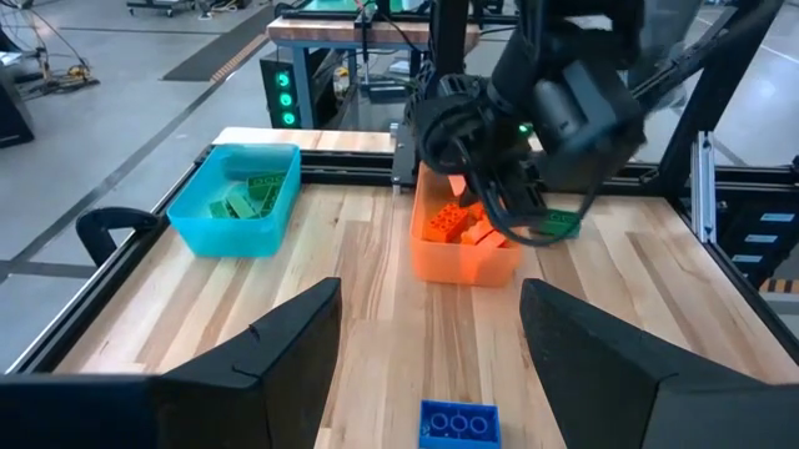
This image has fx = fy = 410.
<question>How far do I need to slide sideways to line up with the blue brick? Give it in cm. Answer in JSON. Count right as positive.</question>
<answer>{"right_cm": 3.6}</answer>
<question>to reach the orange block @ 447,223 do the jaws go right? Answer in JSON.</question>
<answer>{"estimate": true}</answer>
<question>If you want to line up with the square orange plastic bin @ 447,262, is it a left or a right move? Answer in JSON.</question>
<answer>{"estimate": "right"}</answer>
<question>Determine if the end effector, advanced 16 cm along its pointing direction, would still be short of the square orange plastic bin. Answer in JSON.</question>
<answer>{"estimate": true}</answer>
